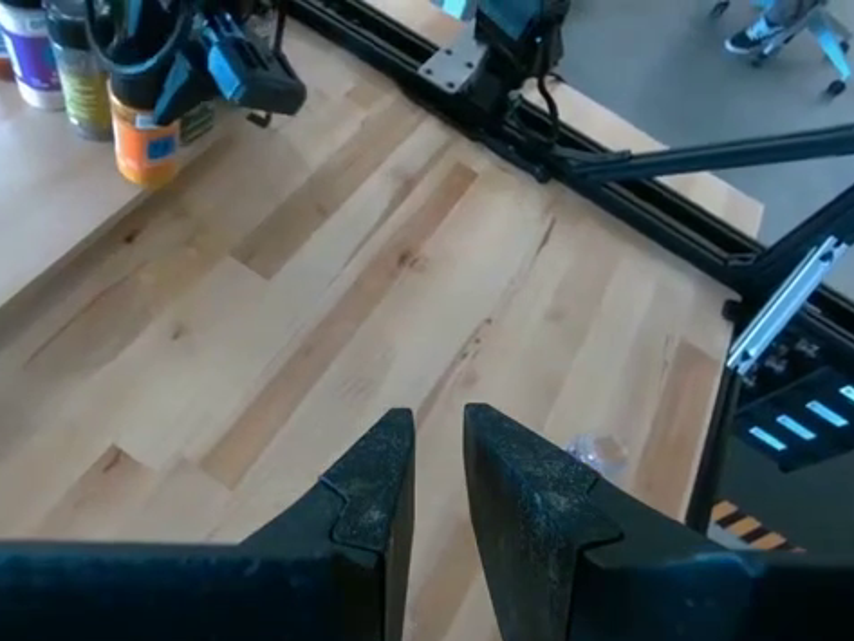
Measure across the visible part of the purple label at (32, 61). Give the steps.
Physical size ~ 4.1 cm
Edges: (26, 37), (39, 90)
Size in the image = sqrt((39 - 26)**2 + (90 - 37)**2) = 55 px
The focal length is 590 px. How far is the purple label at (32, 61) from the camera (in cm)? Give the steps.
Distance = focal length * physical size / size in the image = 590 * 4.1 / 55 = 44.0 cm
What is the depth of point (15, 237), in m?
0.418
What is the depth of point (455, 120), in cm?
67.4
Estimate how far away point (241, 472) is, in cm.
41.9
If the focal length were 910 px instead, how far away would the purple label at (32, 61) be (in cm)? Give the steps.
Distance = focal length * physical size / size in the image = 910 * 4.1 / 55 = 67.8 cm
